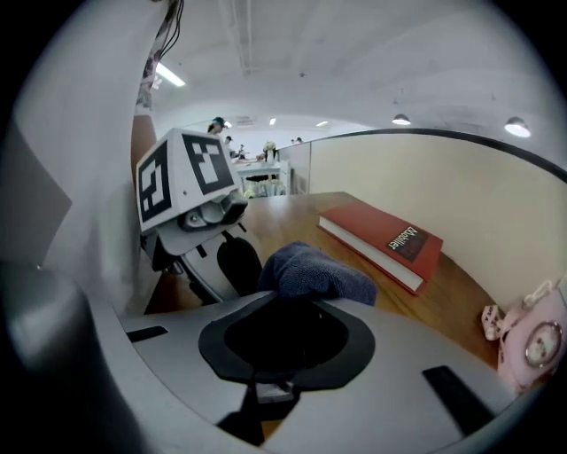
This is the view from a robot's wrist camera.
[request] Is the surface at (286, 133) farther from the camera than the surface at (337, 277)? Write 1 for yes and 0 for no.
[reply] 1
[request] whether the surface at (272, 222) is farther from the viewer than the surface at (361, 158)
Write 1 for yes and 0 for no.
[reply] 0
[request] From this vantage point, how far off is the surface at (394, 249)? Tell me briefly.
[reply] Looks like 18.5 cm.
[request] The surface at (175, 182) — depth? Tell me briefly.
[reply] Approximately 6.6 cm.
